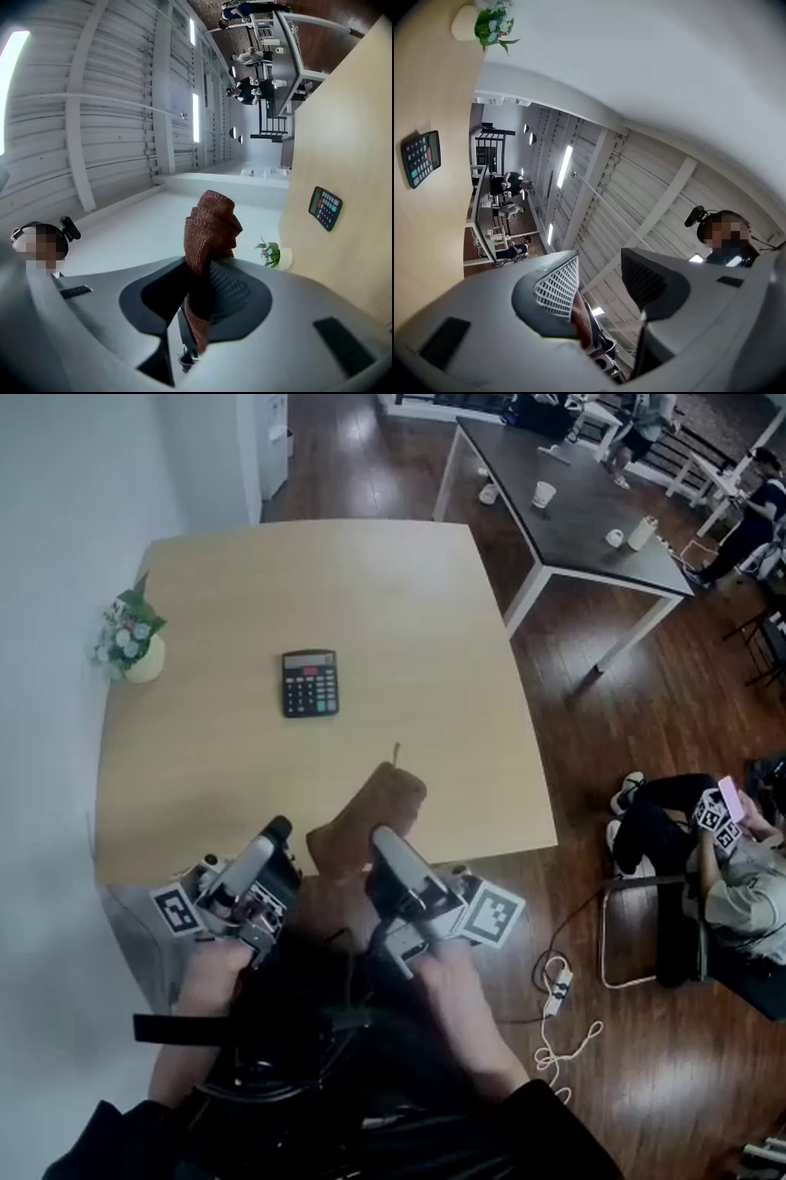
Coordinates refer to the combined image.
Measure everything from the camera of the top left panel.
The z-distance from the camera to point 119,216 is 51 in.
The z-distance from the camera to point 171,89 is 84 in.
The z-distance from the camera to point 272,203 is 52 in.
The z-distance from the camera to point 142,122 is 73 in.
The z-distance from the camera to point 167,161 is 88 in.
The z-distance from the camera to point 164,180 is 84 in.
